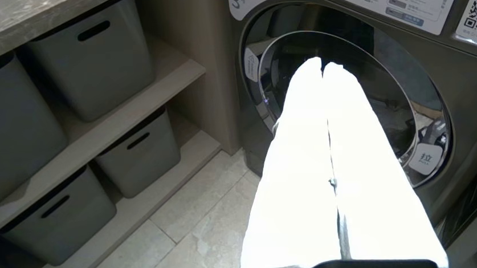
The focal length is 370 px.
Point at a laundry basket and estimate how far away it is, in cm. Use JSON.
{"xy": [91, 54], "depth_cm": 83.9}
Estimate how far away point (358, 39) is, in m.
0.698
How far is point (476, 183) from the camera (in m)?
0.806
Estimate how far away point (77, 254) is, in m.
1.141
